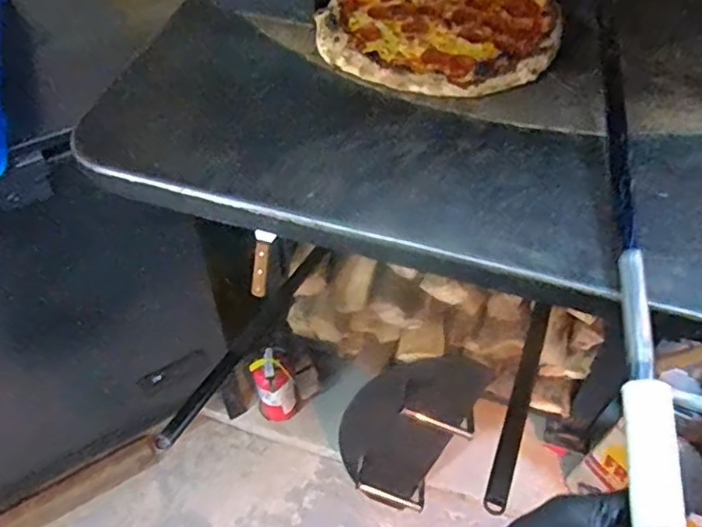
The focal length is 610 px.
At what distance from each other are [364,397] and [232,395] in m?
0.35

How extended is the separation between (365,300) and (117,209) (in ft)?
1.56

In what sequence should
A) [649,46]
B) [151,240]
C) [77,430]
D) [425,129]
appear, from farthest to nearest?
[77,430] → [151,240] → [649,46] → [425,129]

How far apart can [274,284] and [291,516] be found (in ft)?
2.14

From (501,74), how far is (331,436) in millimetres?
1151

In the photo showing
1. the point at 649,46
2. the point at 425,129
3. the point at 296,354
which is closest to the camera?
the point at 425,129

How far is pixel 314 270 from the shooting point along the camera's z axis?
3.941 ft

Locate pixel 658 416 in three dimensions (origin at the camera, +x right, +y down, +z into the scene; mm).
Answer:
(217, 108, 441)

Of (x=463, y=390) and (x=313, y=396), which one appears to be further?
(x=313, y=396)

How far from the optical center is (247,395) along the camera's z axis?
1.60 meters

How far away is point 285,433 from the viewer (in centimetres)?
160.6

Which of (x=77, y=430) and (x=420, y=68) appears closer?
(x=420, y=68)

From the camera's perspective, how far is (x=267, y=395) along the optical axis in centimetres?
151.1

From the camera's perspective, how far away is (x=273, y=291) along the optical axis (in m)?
1.24

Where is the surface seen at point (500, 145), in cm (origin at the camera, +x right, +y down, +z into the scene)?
(15.3, -12.0, 63.1)

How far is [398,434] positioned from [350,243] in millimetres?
979

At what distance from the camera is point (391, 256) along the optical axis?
22.12 inches

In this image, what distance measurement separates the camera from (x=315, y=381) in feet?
5.17

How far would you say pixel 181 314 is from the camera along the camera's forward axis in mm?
1257

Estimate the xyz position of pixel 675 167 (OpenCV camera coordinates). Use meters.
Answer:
(0.323, -0.095, 0.620)

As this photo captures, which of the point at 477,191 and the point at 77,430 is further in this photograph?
the point at 77,430

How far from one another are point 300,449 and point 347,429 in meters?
0.22

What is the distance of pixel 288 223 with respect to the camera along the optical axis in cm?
57.3
